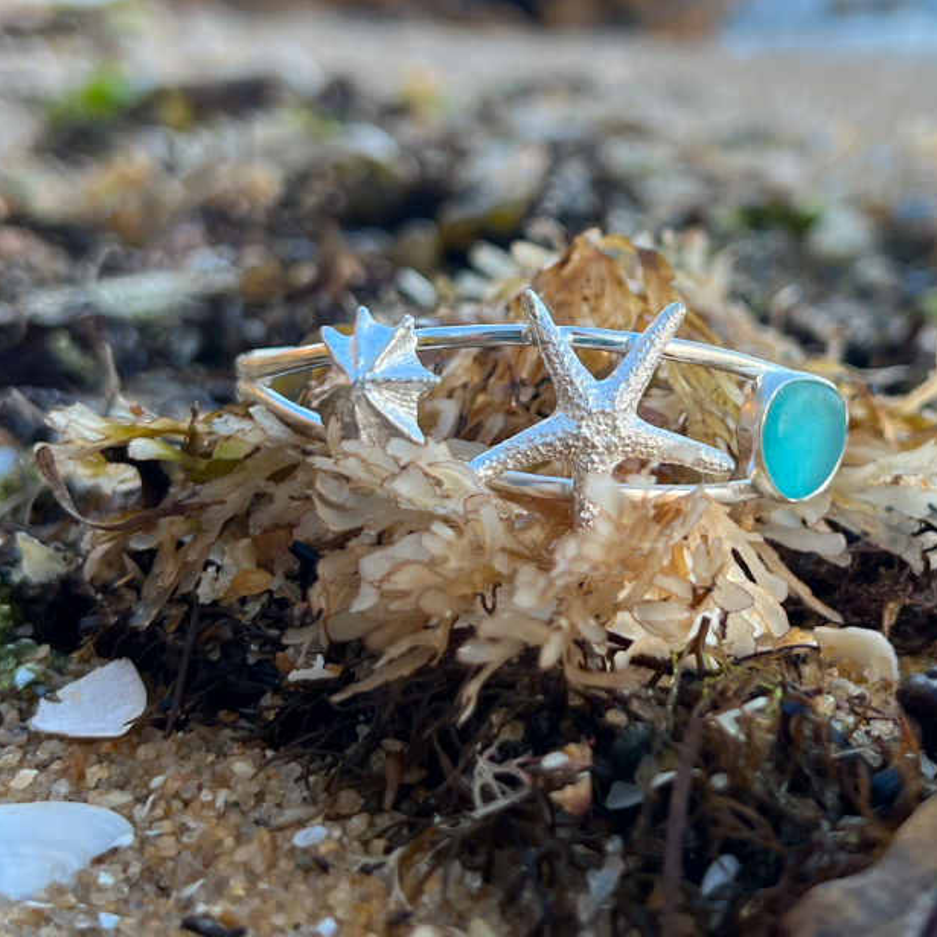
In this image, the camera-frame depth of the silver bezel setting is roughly 16.5 cm.
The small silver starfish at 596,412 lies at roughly 16.3 cm from the camera.
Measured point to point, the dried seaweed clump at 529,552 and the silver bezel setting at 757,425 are 2.7 cm apart.
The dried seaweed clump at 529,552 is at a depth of 15.6 cm.
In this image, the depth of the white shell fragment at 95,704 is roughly 16.4 cm.
